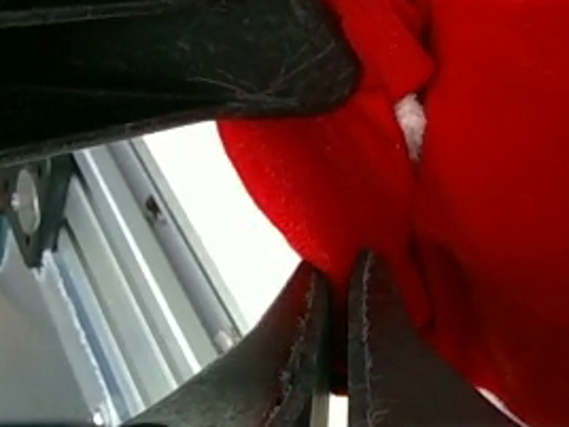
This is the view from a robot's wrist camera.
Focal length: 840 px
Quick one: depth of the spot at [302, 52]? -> 0.149 m
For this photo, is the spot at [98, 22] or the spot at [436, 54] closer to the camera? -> The spot at [98, 22]
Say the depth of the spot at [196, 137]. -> 0.263 m
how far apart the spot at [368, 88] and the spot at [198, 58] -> 0.032 m
